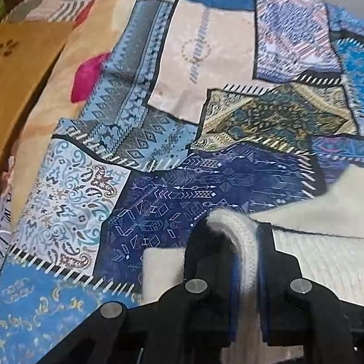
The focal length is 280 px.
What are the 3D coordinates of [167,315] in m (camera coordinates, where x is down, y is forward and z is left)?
(0.037, 0.071, 0.006)

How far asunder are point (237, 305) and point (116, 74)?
1.245 feet

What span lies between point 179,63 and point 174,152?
0.199 metres

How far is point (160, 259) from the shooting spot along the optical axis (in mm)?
208

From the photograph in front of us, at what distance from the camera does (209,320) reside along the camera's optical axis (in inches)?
2.83

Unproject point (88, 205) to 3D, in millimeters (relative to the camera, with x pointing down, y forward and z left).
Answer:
(25, 280, 100)

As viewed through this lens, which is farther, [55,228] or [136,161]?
[136,161]

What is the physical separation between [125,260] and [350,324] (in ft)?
0.750

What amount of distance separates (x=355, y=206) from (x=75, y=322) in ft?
0.954

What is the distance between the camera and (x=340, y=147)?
310 mm

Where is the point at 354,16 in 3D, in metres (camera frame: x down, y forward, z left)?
(-0.404, 0.478, -0.392)

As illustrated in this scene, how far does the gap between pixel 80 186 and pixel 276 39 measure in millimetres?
421

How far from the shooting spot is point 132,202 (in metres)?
0.287

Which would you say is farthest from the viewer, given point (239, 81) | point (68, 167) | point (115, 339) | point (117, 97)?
point (239, 81)

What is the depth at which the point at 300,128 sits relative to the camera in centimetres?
33.8

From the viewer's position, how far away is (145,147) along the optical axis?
1.164 feet

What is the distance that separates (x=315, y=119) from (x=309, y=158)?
0.112 m

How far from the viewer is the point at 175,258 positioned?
207 mm

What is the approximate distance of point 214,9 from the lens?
482 mm

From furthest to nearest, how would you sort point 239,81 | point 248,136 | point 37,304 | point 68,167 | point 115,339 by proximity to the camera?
point 239,81, point 248,136, point 68,167, point 37,304, point 115,339

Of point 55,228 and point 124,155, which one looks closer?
point 55,228

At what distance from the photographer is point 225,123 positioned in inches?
15.11

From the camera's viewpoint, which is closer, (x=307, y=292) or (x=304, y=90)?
(x=307, y=292)
